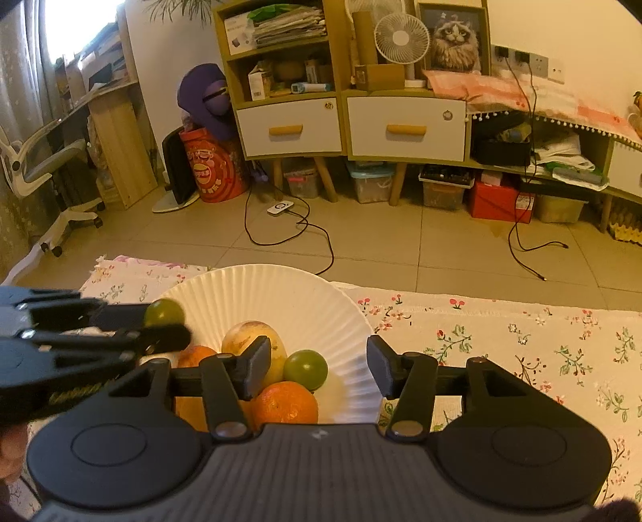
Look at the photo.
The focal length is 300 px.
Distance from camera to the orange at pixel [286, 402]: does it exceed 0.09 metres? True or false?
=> True
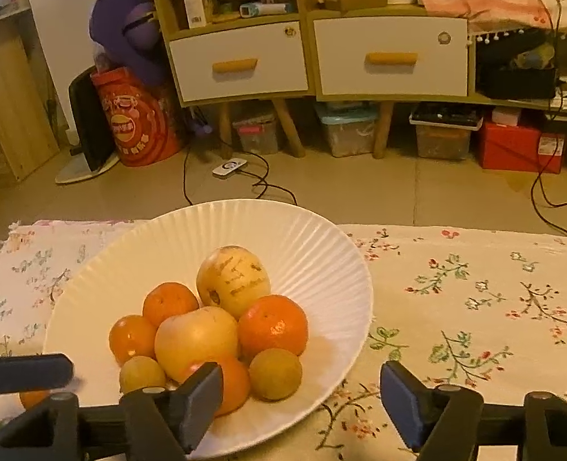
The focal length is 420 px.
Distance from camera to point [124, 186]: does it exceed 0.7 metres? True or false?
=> True
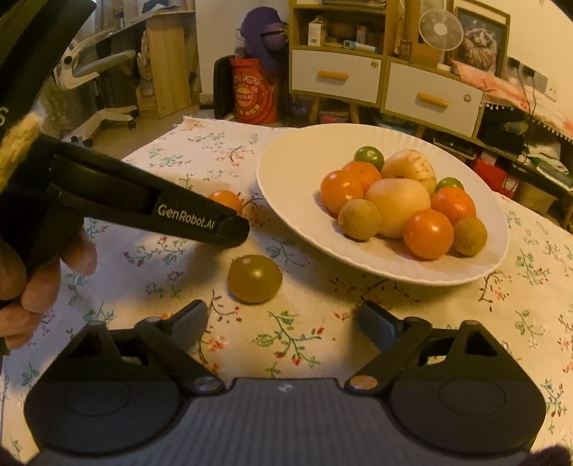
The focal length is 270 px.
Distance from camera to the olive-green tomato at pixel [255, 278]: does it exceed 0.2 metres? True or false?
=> False
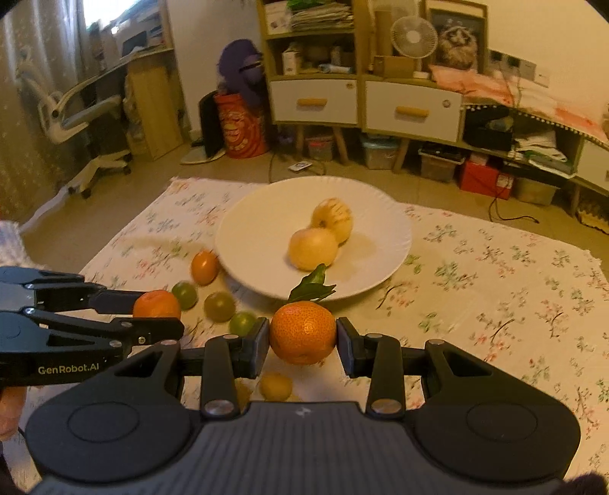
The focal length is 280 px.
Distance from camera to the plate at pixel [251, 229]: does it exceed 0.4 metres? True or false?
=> False
